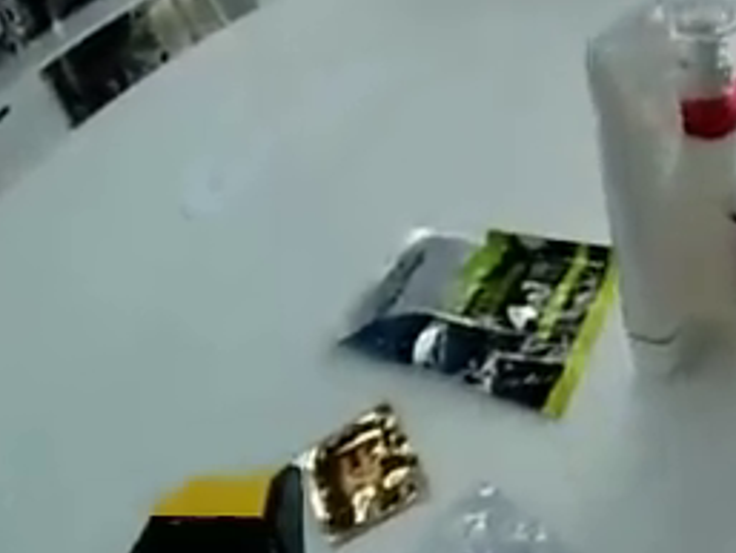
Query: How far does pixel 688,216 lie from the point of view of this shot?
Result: It's about 217 millimeters away.
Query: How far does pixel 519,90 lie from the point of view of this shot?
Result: It's about 522 millimeters away.
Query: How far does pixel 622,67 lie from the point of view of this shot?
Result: It's about 168 millimeters away.
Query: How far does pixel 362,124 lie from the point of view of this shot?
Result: It's about 582 millimeters away.
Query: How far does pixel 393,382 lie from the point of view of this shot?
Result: It's about 349 millimeters away.
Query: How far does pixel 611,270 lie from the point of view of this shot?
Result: It's about 333 millimeters away.
